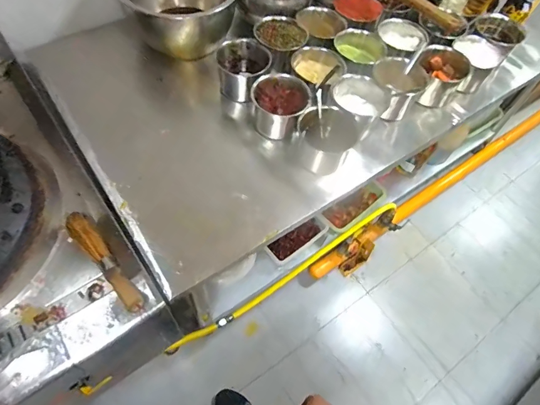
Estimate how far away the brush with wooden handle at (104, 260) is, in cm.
66.8
